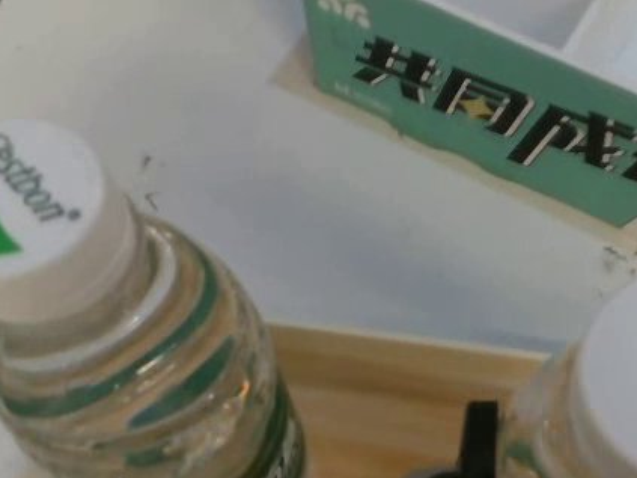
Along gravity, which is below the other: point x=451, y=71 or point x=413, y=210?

point x=413, y=210

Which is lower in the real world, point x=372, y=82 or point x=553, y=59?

point x=372, y=82

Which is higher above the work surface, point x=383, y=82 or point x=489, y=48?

point x=489, y=48

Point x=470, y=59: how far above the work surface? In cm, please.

6.1

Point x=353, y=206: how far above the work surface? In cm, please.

0.0

